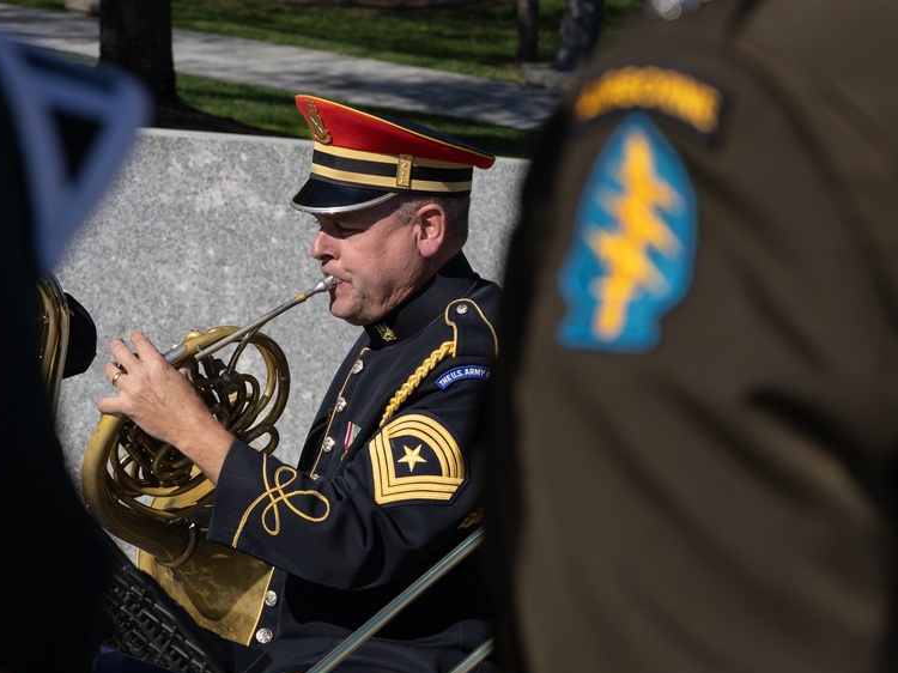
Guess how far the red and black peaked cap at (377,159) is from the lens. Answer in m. 3.22 m
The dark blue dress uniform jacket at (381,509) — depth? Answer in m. 2.87 m
